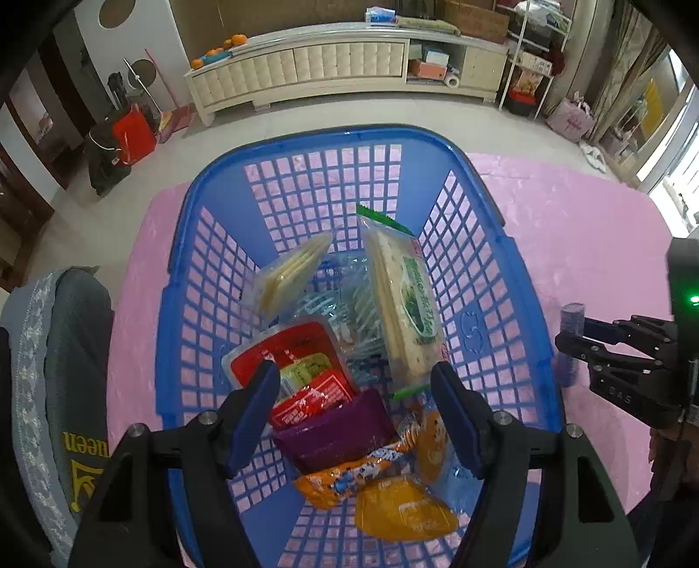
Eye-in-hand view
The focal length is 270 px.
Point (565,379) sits 0.18 m from the camera.
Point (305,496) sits 0.14 m from the camera.
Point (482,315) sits 0.14 m from the camera.
